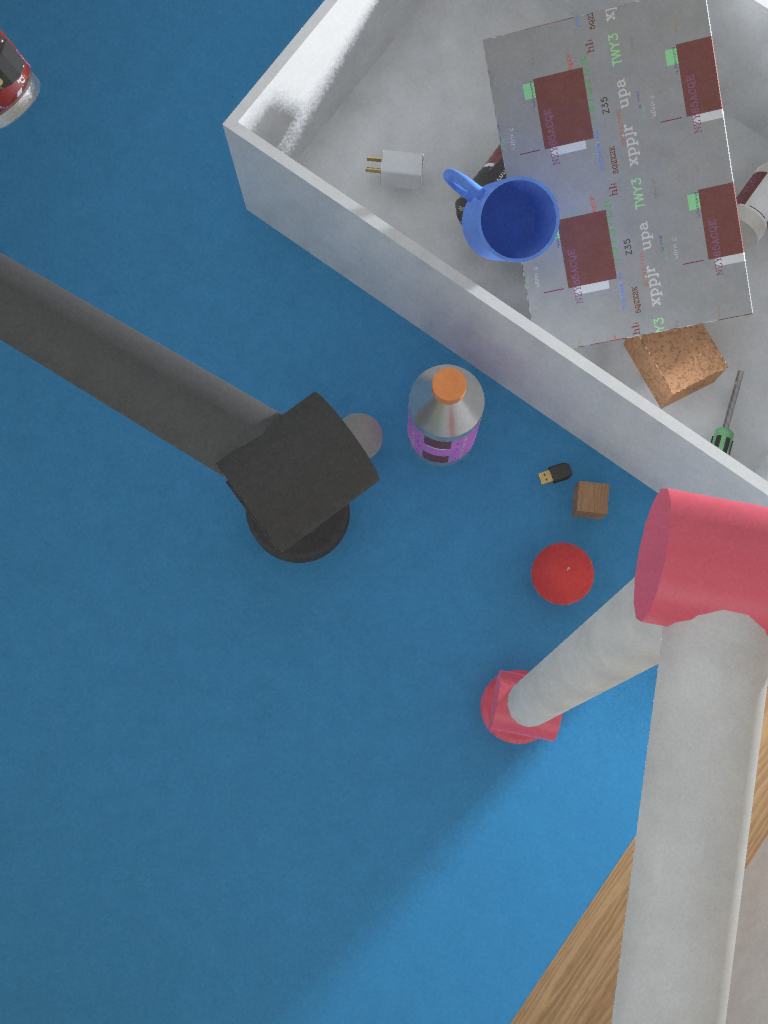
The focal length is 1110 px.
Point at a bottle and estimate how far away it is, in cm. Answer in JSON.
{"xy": [444, 414], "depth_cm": 99.0}
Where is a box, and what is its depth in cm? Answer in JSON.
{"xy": [676, 361], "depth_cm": 108.4}
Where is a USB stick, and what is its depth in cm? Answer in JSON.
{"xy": [556, 474], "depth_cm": 111.0}
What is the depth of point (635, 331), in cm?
103.7
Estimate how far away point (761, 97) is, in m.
1.134
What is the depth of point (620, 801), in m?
1.059
